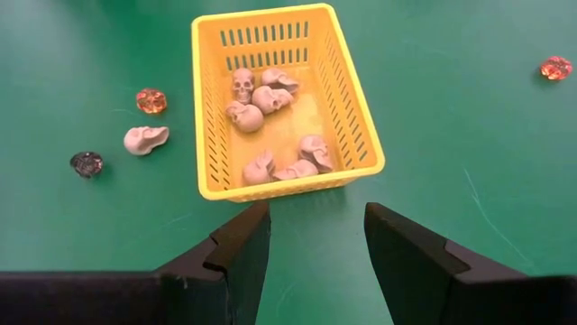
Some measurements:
- Which one is more distant from the lens: the yellow tray or the orange pumpkin?
a. the yellow tray
b. the orange pumpkin
- b
- Please check if the orange pumpkin's width goes beyond 10 mm.
a. No
b. Yes
- b
- Depth of the dark trinket from the viewer?
a. 226 mm
b. 95 mm
c. 61 mm
d. 147 mm
- a
- Measure how far the yellow tray near (355, 135) and the dark trinket near (87, 162) are from each other.
a. 206 mm
b. 355 mm
- a
